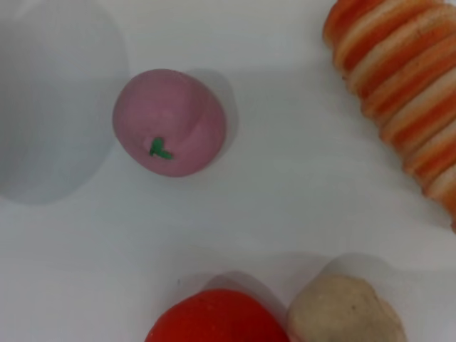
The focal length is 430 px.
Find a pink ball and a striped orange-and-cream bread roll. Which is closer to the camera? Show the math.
Pink ball: pixel (169, 123), depth ≈ 23.3 cm
Striped orange-and-cream bread roll: pixel (399, 79), depth ≈ 19.9 cm
Depths: 19.9 < 23.3
Closer to the camera: striped orange-and-cream bread roll
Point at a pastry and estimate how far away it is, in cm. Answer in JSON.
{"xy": [347, 312], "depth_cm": 19.5}
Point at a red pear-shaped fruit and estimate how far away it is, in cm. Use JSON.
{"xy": [217, 323], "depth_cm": 21.3}
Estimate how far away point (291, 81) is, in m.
0.259
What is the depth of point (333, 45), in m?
0.227
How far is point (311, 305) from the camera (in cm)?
20.4
